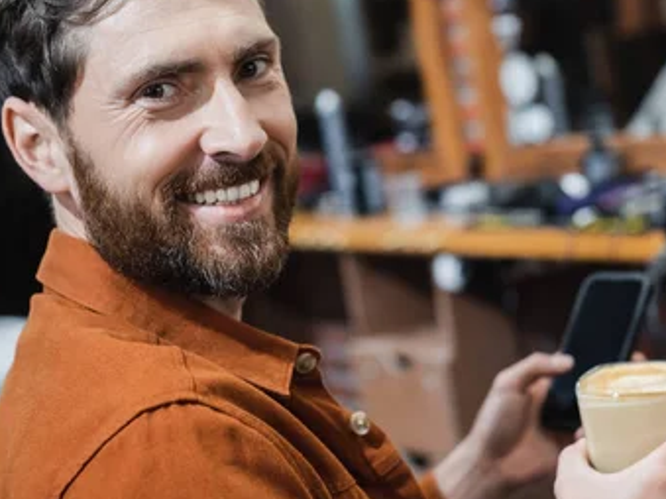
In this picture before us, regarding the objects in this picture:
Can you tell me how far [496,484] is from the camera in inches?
58.6

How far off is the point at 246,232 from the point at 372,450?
0.25 metres

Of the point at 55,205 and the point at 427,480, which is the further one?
the point at 427,480

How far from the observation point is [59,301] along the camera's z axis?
113 cm

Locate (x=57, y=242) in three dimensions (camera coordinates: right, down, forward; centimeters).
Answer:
(-26, -1, 116)

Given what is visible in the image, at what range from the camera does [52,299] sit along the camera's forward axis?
44.7 inches

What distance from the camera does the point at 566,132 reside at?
348 centimetres

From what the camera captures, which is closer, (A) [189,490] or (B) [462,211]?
(A) [189,490]

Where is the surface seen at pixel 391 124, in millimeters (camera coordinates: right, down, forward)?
(205, -434, 4195)

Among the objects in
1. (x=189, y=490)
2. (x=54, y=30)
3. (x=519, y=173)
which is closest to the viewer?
(x=189, y=490)

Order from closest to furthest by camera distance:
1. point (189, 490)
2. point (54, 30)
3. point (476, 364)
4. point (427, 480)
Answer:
1. point (189, 490)
2. point (54, 30)
3. point (427, 480)
4. point (476, 364)

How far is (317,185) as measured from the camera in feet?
13.1

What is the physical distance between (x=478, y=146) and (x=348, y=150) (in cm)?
41

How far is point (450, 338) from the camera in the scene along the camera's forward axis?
10.0 ft

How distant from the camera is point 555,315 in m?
2.92

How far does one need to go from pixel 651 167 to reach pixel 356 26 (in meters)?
1.44

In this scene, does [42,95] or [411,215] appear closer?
[42,95]

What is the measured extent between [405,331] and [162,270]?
92.7 inches

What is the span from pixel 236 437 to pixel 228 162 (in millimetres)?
267

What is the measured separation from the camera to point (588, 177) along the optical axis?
10.1ft

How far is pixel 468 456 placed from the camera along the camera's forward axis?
149cm

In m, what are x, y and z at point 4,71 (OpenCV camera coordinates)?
(-0.31, -0.17, 1.14)

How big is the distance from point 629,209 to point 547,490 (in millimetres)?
1214
